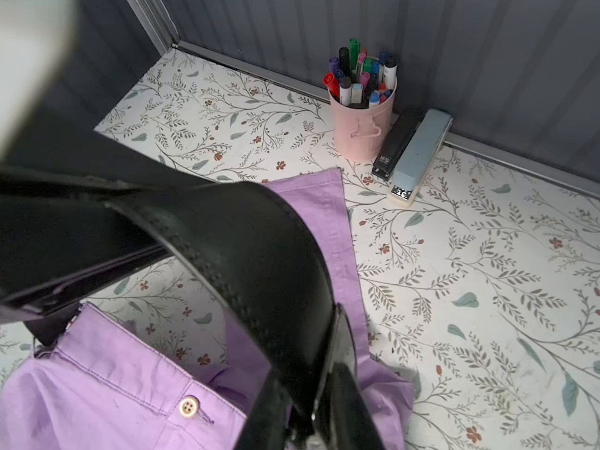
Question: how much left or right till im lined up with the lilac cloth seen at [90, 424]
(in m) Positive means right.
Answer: -0.177

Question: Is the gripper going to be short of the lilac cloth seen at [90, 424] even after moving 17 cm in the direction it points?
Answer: no

